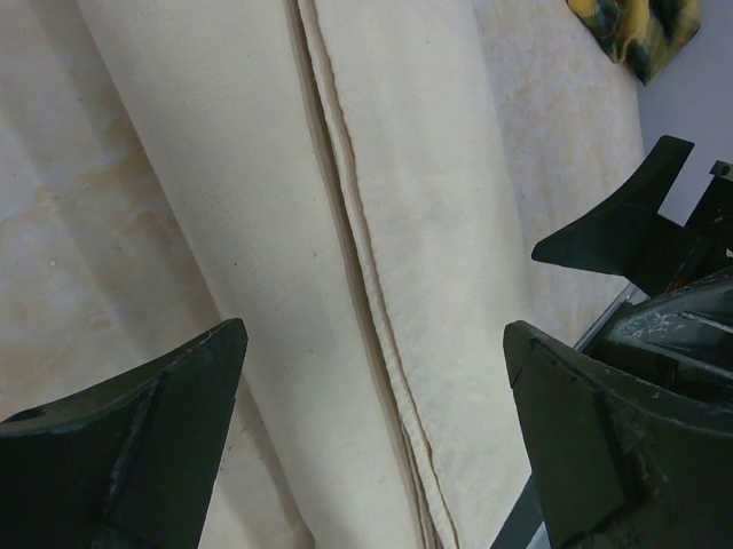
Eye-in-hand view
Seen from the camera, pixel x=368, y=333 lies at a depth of 188 mm.
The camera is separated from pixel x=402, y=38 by 195 mm.
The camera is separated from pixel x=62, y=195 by 169 mm.
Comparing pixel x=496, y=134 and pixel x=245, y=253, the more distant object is pixel x=496, y=134.
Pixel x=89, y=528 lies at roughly 73 mm from the camera.
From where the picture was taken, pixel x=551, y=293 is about 440 mm away.
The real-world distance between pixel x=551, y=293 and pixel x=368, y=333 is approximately 309 mm.
